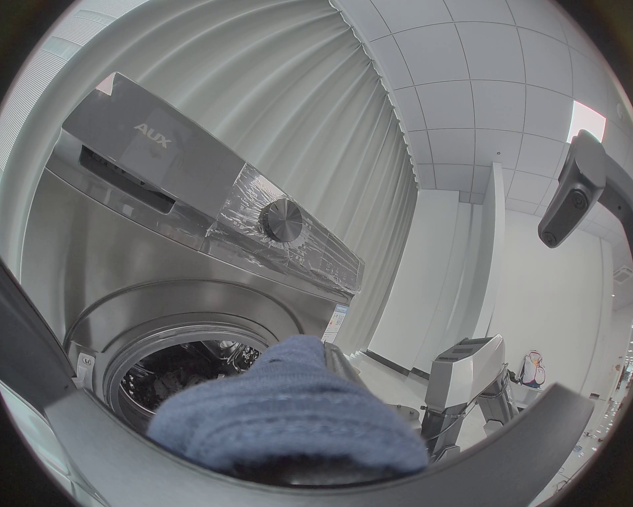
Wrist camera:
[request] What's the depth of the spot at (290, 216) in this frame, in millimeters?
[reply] 231 mm
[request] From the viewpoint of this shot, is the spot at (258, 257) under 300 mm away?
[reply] yes
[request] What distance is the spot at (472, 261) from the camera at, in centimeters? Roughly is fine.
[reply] 208 cm
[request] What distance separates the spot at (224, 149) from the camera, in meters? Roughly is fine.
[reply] 0.16 m
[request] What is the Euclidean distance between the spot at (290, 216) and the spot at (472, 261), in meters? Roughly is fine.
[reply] 3.08 m
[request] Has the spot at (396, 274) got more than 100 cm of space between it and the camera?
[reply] yes
